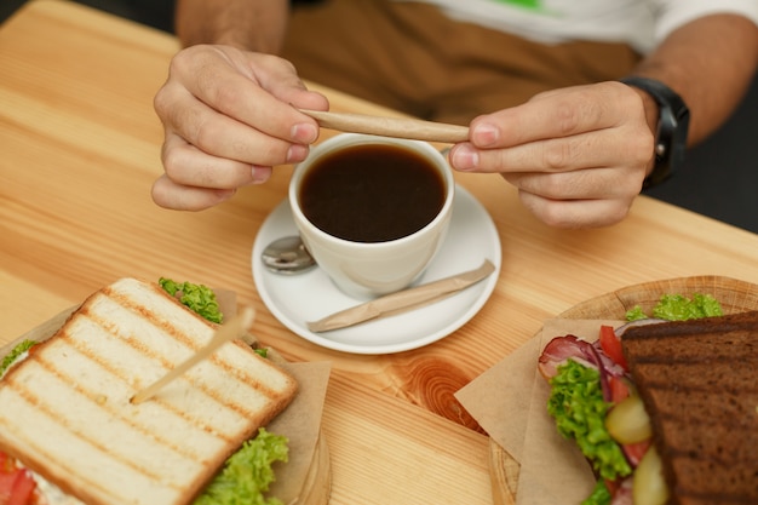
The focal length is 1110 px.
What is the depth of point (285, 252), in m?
0.652
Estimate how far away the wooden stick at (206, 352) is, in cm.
49.2
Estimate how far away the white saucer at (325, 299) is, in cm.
64.2
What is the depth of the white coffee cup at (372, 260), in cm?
61.3
